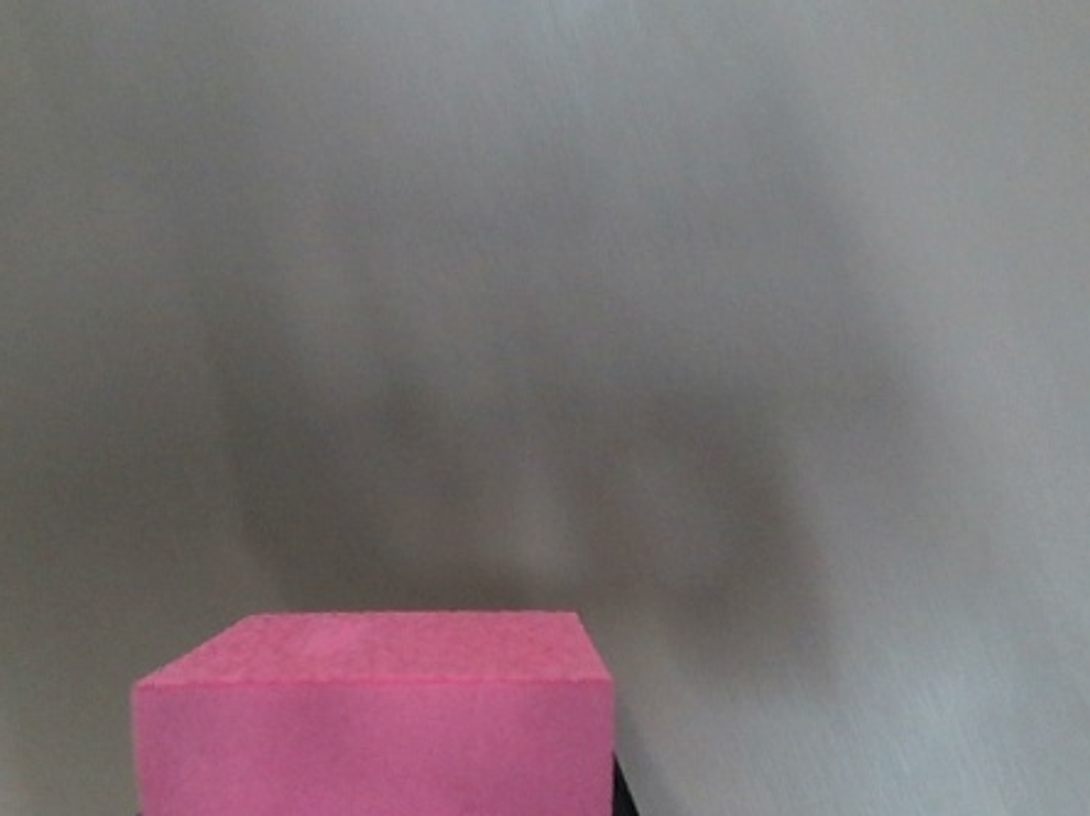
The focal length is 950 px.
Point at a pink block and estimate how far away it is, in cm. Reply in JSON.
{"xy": [373, 785], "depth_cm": 11.7}
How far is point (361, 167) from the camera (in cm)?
22.4
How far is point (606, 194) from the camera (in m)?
0.21
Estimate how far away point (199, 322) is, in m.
0.23
